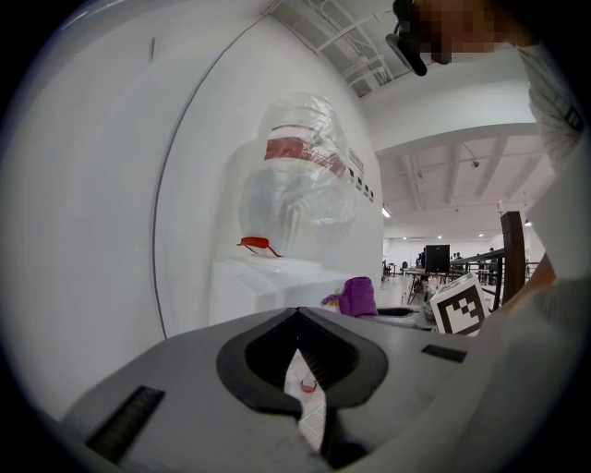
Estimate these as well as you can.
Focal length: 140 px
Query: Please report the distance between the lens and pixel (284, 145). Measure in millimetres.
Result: 256mm
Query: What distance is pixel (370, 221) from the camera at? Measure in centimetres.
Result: 111.2cm
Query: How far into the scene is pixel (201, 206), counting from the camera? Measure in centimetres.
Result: 32.4cm
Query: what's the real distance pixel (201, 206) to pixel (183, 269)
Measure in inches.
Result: 6.7in
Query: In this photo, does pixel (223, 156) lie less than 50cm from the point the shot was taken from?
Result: yes
